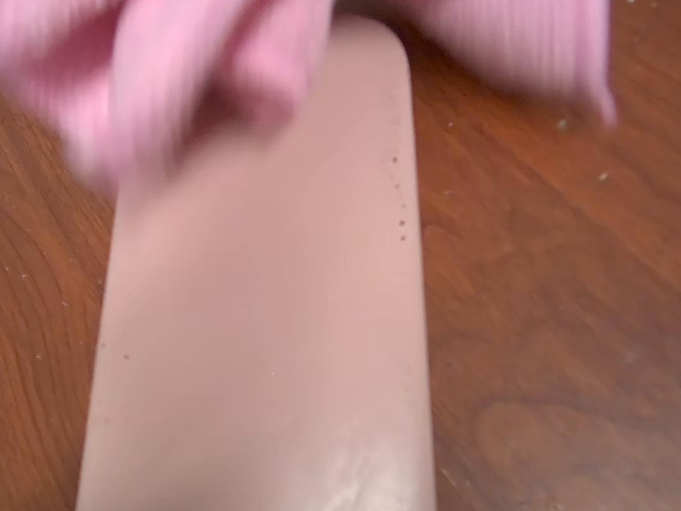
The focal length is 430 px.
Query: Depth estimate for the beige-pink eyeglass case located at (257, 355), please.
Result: 0.091 m or so.
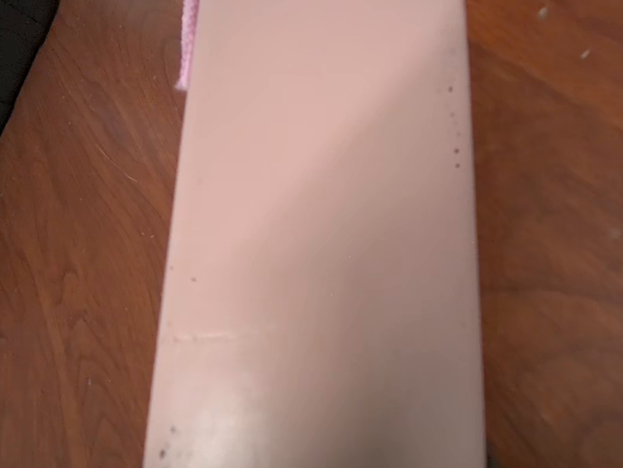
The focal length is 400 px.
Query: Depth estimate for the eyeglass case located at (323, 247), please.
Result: 0.083 m or so.
